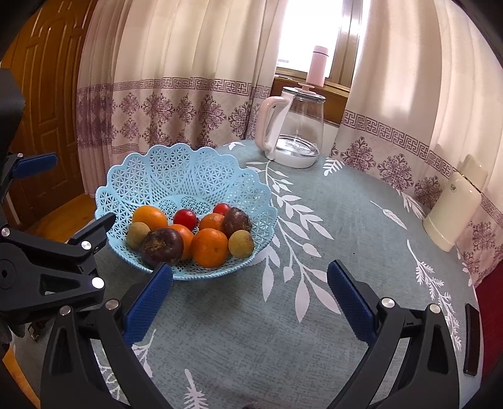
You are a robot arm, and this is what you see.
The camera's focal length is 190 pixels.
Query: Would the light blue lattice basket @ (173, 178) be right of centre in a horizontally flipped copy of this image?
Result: Yes
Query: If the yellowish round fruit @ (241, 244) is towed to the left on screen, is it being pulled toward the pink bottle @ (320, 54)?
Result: No
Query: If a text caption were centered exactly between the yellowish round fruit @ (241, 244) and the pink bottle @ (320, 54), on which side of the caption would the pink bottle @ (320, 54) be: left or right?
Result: Right
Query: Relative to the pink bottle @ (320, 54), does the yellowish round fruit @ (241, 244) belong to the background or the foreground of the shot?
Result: The foreground
